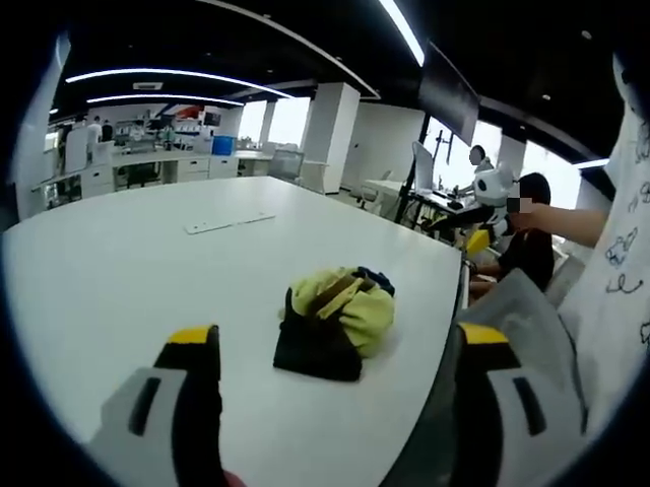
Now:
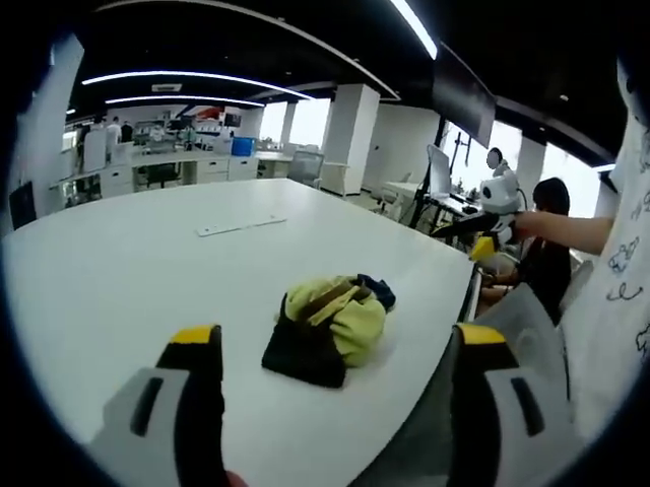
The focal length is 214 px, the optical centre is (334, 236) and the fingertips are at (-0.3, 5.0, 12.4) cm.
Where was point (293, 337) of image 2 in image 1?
[303, 331]
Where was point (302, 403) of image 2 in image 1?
[310, 399]
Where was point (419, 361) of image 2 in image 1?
[425, 352]
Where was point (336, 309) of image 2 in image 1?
[345, 301]
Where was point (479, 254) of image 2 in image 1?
[475, 246]
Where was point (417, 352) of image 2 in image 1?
[422, 341]
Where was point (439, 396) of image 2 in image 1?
[445, 391]
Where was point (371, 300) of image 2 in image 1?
[377, 290]
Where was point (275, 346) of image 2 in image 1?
[285, 341]
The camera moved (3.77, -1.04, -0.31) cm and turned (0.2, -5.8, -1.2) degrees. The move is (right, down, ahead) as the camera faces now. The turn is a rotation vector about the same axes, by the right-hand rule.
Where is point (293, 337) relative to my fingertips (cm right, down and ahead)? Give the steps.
Same point in image 1: (303, 331)
Lens distortion: small
With the camera's turn undone = (303, 331) rotated by (-0.2, 5.8, 1.2) degrees = (323, 331)
Shift in x = 323 - 293 = 30 px
Pixels from centre = 323 - 334 = -11 px
Depth = (focal length · move right - pixels from centre · move ahead) / shift = (214 · 3.77 - (-11) · (-0.31)) / 30 = (806.78 - 3.41) / 30 = 803.37 / 30 = 26.8 cm
Right of the camera ≈ -5.7 cm
Down from the camera ≈ 13.9 cm
Offset = (right, down, depth) - fingertips = (-5.7, 13.9, 26.8) - (-0.3, 5.0, 12.4) = (-5.4, 8.9, 14.4) cm
If I closed now, would that point be between the fingertips? no
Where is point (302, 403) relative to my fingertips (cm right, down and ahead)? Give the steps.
Same point in image 1: (310, 399)
Lens distortion: too large to triangulate
Estimated depth ≈ 19.2 cm
Right of the camera ≈ -3.8 cm
Down from the camera ≈ 19.5 cm
Offset = (right, down, depth) - fingertips = (-3.8, 19.5, 19.2) - (-0.3, 5.0, 12.4) = (-3.5, 14.5, 6.8) cm
If I closed now, would that point be between the fingertips? no
